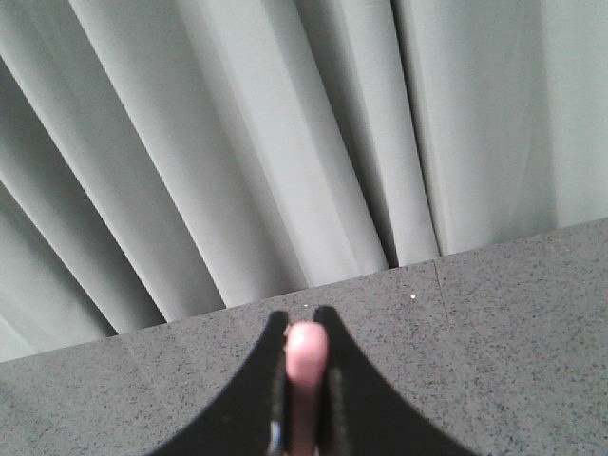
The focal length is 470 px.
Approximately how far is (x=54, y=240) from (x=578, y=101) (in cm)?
53.0

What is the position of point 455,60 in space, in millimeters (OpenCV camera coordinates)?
(126, -127, 383)

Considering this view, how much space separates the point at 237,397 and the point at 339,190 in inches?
14.68

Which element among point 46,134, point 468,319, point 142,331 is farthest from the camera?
point 142,331

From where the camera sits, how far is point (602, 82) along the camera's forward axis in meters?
0.403

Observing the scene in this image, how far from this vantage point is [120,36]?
394 millimetres

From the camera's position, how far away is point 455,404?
31.7 centimetres

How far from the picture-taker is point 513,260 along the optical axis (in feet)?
1.383

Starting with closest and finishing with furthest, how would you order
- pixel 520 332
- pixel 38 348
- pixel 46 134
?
pixel 520 332 < pixel 46 134 < pixel 38 348

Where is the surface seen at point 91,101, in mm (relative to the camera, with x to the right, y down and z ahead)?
(-199, -110, 448)

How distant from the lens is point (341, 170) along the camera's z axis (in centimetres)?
43.6

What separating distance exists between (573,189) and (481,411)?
0.262 m

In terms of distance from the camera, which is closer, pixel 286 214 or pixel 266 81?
pixel 266 81

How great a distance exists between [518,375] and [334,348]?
0.918ft

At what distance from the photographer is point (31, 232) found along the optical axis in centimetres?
52.0

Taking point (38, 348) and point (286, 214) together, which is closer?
point (286, 214)

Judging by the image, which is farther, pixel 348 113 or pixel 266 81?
pixel 348 113

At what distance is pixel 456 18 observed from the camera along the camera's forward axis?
0.369 m

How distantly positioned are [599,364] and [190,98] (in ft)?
1.264

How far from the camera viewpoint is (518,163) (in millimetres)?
441

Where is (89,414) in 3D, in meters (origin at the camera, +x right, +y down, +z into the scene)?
(-0.199, 0.186, 0.445)

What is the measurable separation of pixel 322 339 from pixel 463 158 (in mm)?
364

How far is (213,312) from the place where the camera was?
524 millimetres
